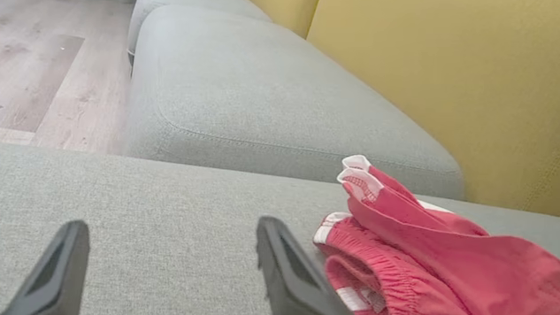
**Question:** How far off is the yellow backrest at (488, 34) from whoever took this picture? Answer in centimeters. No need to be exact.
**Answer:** 92 centimetres

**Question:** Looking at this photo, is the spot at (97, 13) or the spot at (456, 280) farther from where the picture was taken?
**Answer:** The spot at (97, 13)

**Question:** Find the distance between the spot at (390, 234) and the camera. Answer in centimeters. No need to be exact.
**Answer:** 30 centimetres

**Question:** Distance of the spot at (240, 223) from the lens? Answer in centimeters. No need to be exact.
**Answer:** 36 centimetres

